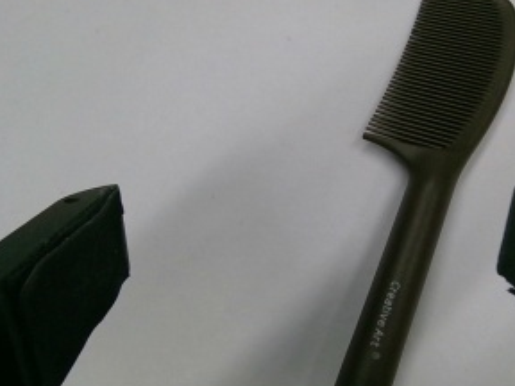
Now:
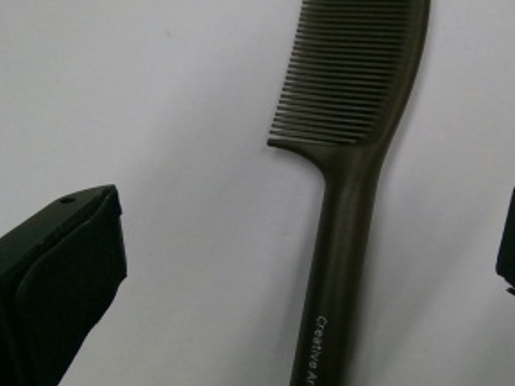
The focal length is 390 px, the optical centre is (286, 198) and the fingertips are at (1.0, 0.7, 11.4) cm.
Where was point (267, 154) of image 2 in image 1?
[359, 146]
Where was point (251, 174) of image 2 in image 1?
[341, 162]
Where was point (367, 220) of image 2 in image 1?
[442, 215]
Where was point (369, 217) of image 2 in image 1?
[444, 212]
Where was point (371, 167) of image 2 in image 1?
[453, 170]
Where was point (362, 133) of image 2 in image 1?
[449, 138]
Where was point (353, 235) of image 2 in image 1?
[428, 226]
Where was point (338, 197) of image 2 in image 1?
[419, 194]
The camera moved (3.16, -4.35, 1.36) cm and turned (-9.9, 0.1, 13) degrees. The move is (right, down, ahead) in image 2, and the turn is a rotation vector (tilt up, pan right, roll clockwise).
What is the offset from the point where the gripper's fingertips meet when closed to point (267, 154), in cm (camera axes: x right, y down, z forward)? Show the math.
Same point in image 1: (359, 146)
Lens distortion: small
With the camera's turn undone = (359, 146) rotated by (9.9, -0.1, -13) degrees = (339, 60)
Disparity in y = 60 - 154 = -94 px
Pixels from centre = 60 - 198 = -138 px
Depth = (focal length × move down - pixels from centre × move ahead) / disparity = (390 × (-4.35) - (-138) × 1.36) / (-94) = (-1696.5 - (-187.68)) / (-94) = -1508.82 / (-94) = 16.1 cm
Right of the camera = (x - centre x) × depth / focal length = (267 - 286) × 16.1 / 390 = -0.8 cm
Down from the camera = (y - centre y) × depth / focal length = (154 - 198) × 16.1 / 390 = -1.8 cm
Offset = (right, down, depth) - fingertips = (-0.8, -1.8, 16.1) - (1.0, 0.7, 11.4) = (-1.8, -2.5, 4.7) cm
Is that point where the fingertips would close? no
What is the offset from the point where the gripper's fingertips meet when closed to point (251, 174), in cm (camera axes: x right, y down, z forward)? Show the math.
Same point in image 1: (341, 162)
Lens distortion: small
With the camera's turn undone = (341, 162) rotated by (9.9, -0.1, -13) degrees = (325, 81)
Disparity in y = 81 - 174 = -93 px
Pixels from centre = 81 - 198 = -117 px
Depth = (focal length × move down - pixels from centre × move ahead) / disparity = (390 × (-4.35) - (-117) × 1.36) / (-93) = (-1696.5 - (-159.12)) / (-93) = -1537.38 / (-93) = 16.5 cm
Right of the camera = (x - centre x) × depth / focal length = (251 - 286) × 16.5 / 390 = -1.5 cm
Down from the camera = (y - centre y) × depth / focal length = (174 - 198) × 16.5 / 390 = -1.0 cm
Offset = (right, down, depth) - fingertips = (-1.5, -1.0, 16.5) - (1.0, 0.7, 11.4) = (-2.5, -1.7, 5.1) cm
Is that point where the fingertips would close? no
